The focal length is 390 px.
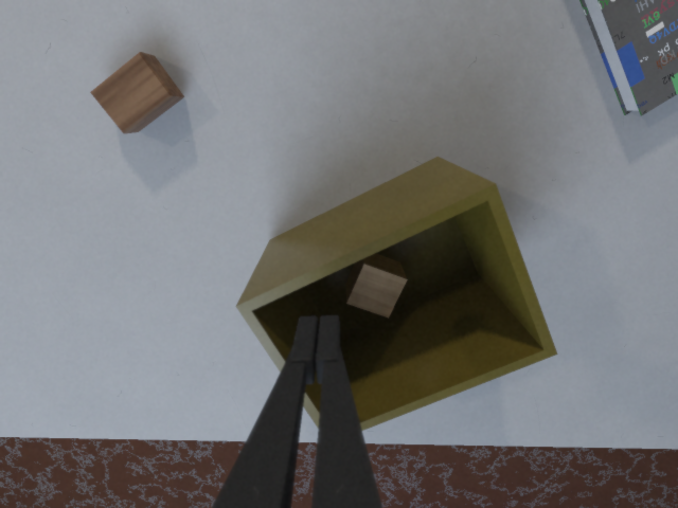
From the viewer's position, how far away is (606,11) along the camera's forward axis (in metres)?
0.18

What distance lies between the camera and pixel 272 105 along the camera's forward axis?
0.21m

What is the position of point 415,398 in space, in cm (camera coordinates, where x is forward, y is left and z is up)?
(17.6, -3.5, -6.5)

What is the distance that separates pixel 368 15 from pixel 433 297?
16.1 cm

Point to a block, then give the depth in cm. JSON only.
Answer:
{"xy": [137, 93], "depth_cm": 19.2}

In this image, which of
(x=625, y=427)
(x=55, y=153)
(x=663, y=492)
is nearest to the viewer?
(x=55, y=153)

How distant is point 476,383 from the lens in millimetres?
171

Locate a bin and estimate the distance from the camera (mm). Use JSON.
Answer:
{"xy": [442, 304], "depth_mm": 232}

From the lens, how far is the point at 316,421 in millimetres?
178

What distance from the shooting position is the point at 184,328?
0.851 feet

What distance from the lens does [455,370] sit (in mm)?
179

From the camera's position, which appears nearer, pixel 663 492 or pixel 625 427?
pixel 625 427

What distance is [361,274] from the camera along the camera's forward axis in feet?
0.70

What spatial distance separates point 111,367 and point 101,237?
0.10 m

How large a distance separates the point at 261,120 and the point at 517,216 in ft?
0.52

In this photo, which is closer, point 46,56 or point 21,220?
point 46,56

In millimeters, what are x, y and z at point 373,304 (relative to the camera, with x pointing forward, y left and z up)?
(221, -20, -29)

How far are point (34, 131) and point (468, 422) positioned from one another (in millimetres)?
336

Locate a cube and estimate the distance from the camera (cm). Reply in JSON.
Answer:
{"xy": [375, 284], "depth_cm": 21.7}

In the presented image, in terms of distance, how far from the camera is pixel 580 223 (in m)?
0.24
